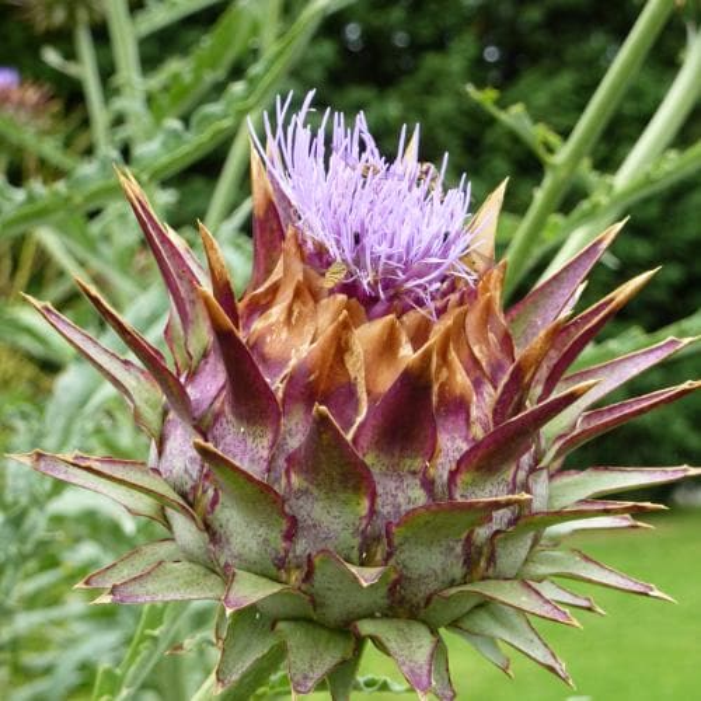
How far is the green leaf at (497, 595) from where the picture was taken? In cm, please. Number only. 38.1
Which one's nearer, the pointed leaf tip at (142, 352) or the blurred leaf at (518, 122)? pointed leaf tip
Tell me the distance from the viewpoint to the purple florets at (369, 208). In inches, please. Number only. 16.1
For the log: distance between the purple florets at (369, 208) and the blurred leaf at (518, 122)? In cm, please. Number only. 14.5
